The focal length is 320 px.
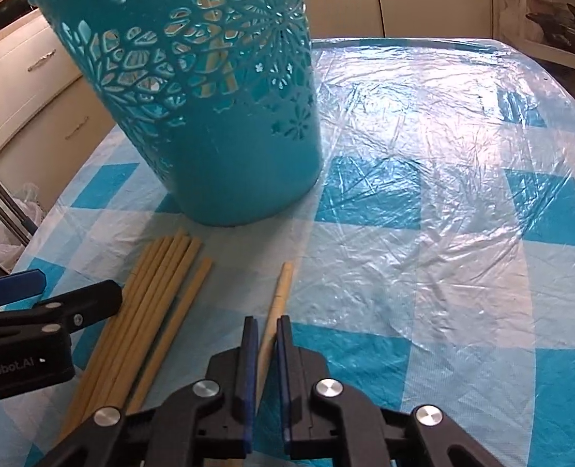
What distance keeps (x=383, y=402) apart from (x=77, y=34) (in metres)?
0.180

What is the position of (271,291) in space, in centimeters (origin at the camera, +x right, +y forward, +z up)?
(-0.7, 14.3, -2.6)

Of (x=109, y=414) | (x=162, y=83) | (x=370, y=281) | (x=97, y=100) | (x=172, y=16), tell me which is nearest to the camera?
(x=109, y=414)

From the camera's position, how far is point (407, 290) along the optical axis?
12.8 centimetres

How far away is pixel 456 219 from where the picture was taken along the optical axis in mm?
145

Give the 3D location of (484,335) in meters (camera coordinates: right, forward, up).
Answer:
(0.080, 0.105, -0.039)

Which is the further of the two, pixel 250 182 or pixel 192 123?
pixel 250 182

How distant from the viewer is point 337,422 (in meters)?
0.068

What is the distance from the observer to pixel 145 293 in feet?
0.506

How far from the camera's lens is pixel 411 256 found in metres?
0.138

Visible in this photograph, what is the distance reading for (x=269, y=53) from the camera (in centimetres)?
11.2

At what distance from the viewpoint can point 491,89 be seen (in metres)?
0.216

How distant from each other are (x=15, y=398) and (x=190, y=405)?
163 mm

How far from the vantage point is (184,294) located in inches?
5.88

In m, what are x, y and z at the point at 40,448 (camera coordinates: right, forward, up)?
(-0.129, 0.099, -0.113)

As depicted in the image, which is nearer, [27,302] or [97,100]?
[27,302]

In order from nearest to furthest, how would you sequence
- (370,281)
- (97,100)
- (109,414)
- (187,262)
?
(109,414)
(370,281)
(187,262)
(97,100)

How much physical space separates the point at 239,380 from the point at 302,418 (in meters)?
0.022

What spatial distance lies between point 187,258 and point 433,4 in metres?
1.025

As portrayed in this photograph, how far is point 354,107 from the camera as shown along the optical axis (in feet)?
0.757

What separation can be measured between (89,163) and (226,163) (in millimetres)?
232

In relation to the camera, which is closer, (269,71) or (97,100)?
(269,71)

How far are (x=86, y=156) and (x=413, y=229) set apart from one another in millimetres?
1343
